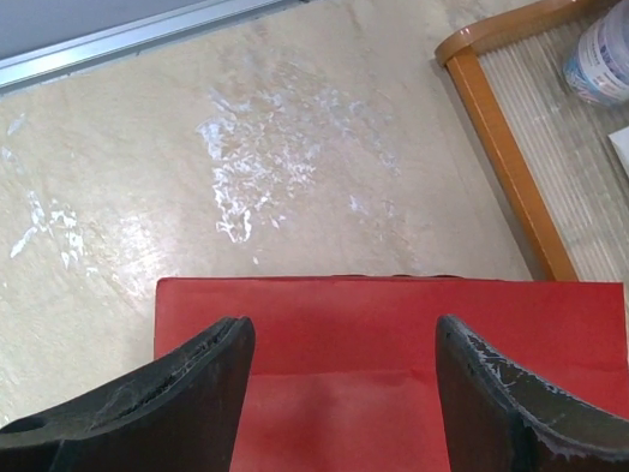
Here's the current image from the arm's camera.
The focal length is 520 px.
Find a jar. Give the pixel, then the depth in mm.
(627, 45), 314 mm
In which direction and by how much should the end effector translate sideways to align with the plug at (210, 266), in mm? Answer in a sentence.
This image doesn't seem to have a plug in it.
